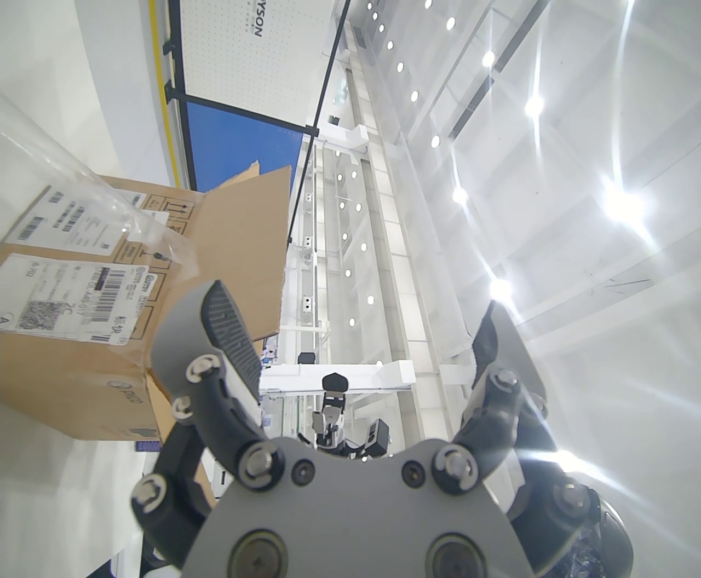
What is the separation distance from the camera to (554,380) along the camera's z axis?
3536 millimetres

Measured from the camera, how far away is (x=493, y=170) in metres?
4.370

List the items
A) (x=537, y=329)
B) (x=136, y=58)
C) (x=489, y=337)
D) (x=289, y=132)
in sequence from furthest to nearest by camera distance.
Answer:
(x=537, y=329), (x=289, y=132), (x=136, y=58), (x=489, y=337)

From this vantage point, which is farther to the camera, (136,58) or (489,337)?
(136,58)

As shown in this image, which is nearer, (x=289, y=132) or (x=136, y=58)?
(x=136, y=58)

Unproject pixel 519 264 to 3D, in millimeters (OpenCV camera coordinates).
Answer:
(2524, -372, 4045)

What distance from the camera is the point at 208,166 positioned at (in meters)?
2.417

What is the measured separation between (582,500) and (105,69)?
202.4cm

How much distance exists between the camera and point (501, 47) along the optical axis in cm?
411.0

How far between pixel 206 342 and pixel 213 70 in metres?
2.566

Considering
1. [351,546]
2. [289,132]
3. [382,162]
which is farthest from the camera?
[382,162]

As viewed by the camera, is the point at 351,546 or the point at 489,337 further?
the point at 489,337

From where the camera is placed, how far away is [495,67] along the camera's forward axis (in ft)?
14.101

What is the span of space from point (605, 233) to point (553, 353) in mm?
1701

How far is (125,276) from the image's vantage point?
0.230m

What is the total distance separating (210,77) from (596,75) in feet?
14.707

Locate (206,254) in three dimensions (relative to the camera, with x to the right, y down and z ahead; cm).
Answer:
(-14.8, -3.3, 25.1)

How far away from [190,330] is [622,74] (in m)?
4.957

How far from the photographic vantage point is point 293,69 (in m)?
1.849

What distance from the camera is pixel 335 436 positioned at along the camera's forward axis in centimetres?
50.4

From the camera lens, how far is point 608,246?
306.2 cm

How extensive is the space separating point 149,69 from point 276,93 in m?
0.830

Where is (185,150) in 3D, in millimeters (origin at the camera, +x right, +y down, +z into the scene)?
(-1546, -1232, 2257)
